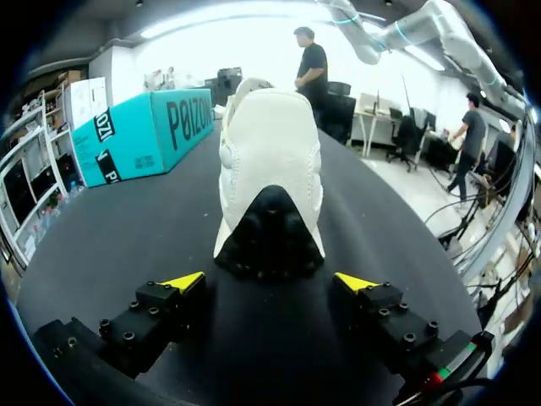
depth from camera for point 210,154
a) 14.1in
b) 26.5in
a)
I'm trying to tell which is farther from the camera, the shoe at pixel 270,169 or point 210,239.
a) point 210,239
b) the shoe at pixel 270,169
a)
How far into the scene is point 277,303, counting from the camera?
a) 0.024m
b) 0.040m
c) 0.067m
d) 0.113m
d)
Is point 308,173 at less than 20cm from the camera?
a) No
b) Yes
b)
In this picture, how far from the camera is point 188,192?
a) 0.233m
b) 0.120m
a)
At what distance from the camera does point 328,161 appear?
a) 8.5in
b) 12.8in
b)
